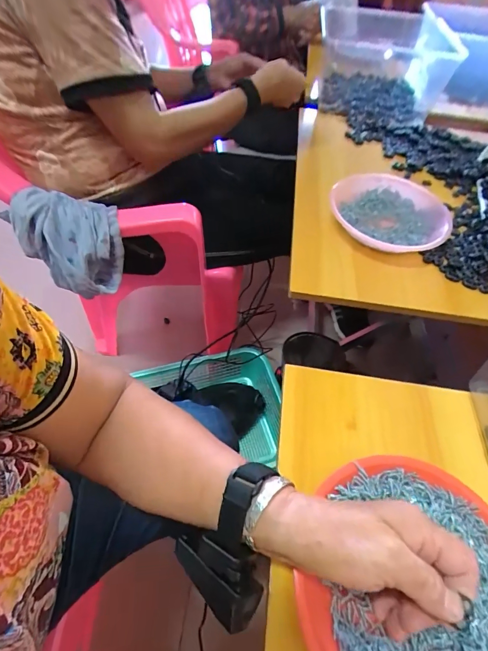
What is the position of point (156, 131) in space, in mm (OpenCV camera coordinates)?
(-136, -303, 542)

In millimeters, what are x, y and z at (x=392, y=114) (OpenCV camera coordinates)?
(345, -491, 810)

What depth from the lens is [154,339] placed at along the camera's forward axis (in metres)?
1.094

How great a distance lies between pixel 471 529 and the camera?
30.5 cm

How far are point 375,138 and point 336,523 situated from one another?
0.777 metres

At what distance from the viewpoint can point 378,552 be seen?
0.672 feet

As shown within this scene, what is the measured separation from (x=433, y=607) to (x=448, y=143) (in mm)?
837

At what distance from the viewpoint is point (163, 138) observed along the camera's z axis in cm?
55.0

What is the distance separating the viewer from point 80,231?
0.540m

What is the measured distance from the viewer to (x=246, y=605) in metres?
0.236

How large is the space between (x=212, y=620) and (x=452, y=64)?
1189 millimetres

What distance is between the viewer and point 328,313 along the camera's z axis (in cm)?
108.2

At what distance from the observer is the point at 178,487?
27.9 centimetres

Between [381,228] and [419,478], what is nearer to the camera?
[419,478]

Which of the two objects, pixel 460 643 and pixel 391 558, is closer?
pixel 391 558

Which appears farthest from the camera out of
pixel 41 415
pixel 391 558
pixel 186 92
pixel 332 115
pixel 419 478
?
pixel 332 115

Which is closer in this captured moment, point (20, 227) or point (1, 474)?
point (1, 474)

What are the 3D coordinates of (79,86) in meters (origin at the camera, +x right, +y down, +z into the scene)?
(-0.226, -0.328, 0.477)

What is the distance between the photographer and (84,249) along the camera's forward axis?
0.546 meters

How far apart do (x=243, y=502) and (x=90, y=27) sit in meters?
0.583

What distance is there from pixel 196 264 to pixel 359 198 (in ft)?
1.051

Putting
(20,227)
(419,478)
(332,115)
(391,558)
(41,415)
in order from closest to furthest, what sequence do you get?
1. (391,558)
2. (41,415)
3. (419,478)
4. (20,227)
5. (332,115)

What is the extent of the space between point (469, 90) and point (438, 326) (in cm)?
62.0
